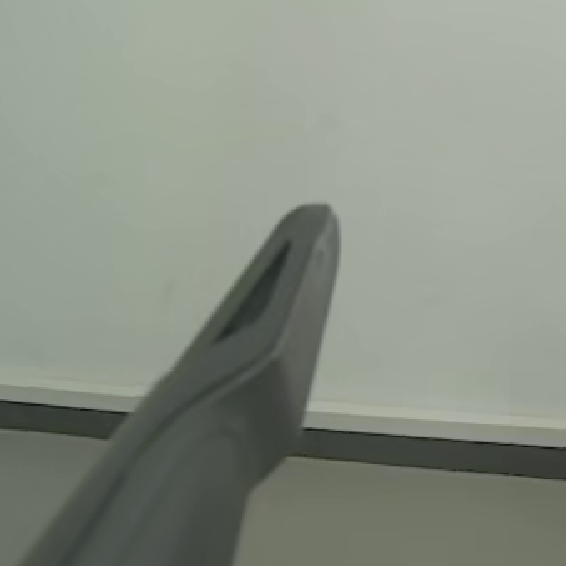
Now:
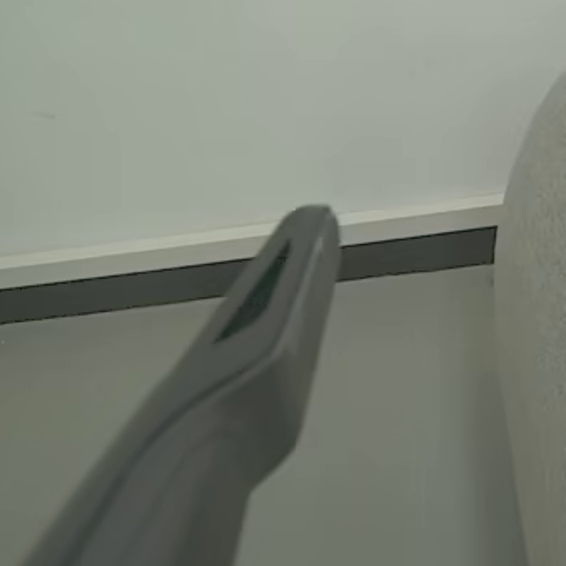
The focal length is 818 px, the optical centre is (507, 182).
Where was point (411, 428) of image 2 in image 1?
out of view
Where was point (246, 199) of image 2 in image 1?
out of view
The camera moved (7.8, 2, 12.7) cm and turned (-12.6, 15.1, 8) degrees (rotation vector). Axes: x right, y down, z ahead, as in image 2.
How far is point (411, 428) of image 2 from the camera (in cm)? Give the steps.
In image 1: out of view, so can't triangulate
Estimated depth ≈ 59.8 cm
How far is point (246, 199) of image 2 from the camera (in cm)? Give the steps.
In image 1: out of view, so can't triangulate
Estimated depth ≈ 66.0 cm
